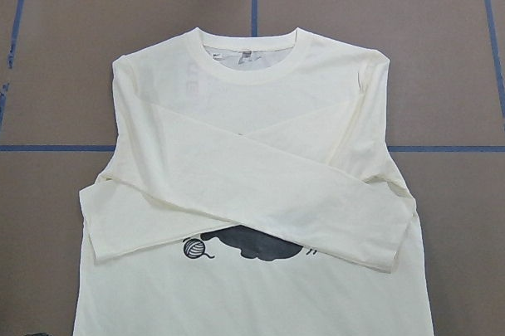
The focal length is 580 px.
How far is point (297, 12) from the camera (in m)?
0.99
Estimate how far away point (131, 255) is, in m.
0.83
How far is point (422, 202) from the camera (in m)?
0.87
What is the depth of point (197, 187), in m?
0.87
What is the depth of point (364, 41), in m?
0.97
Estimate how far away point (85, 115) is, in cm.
92.4
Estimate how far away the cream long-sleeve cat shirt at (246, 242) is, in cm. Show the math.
Actual size ≈ 46.4 cm
Endpoints: (84, 247), (407, 238)
Size in pixels = √((407 − 84)² + (247 − 238)²) = 323 px
Depth = focal length × actual size ÷ size in pixels = 580 × 46.4 ÷ 323 = 83.3 cm
